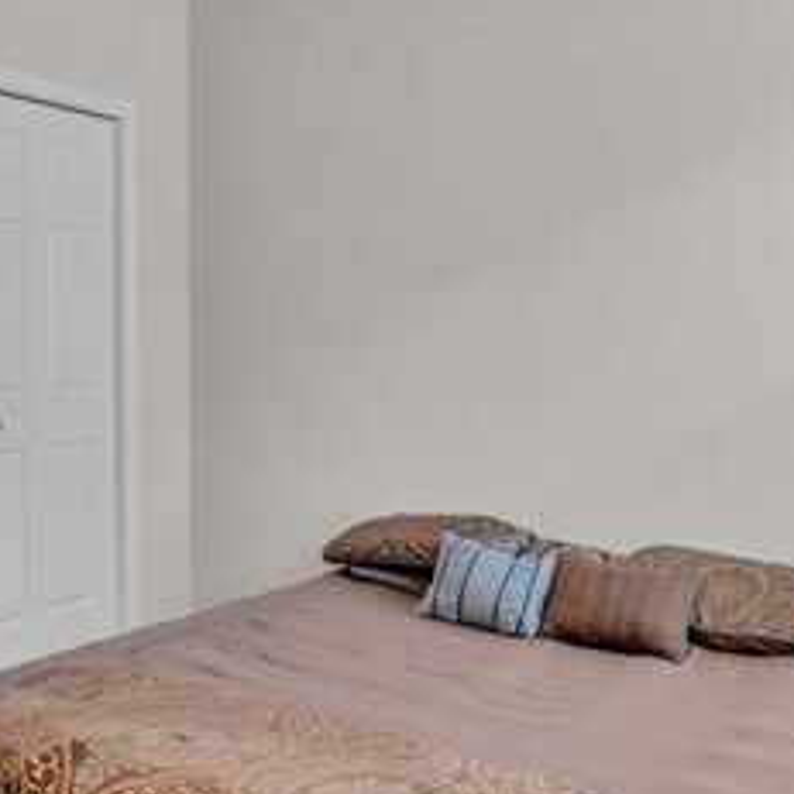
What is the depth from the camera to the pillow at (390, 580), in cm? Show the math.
Edges: (336, 570), (430, 584)
True span across the line of sight ≈ 27.2 cm
Apparent span = √((430 − 336)² + (584 − 570)²) = 95 px
Focal length ≈ 1120 px
Depth = focal length × true span ÷ apparent span = 1120 × 27.2 ÷ 95 = 320.7 cm
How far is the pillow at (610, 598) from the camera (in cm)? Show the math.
Edges: (549, 592), (692, 621)
True span across the line of sight ≈ 34.2 cm
Apparent span = √((692 − 549)² + (621 − 592)²) = 146 px
Depth = focal length × true span ÷ apparent span = 1120 × 34.2 ÷ 146 = 262.4 cm
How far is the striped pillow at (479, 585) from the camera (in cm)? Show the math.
Edges: (433, 569), (549, 596)
True span across the line of sight ≈ 29.6 cm
Apparent span = √((549 − 433)² + (596 − 569)²) = 119 px
Depth = focal length × true span ÷ apparent span = 1120 × 29.6 ÷ 119 = 278.6 cm
